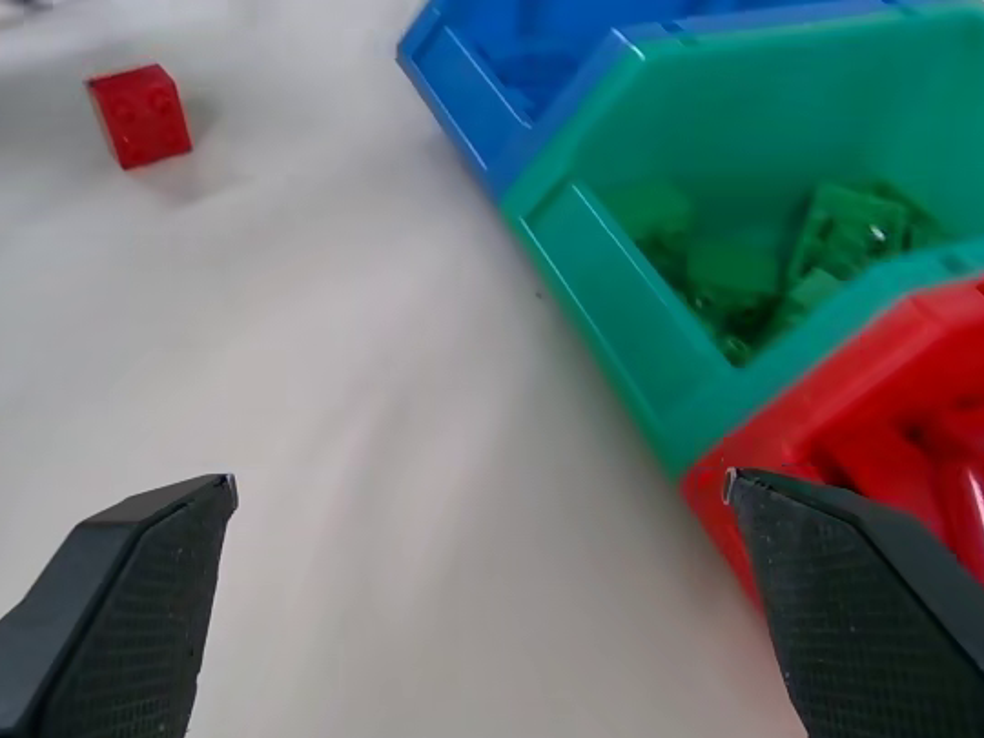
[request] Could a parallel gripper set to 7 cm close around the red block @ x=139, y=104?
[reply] yes
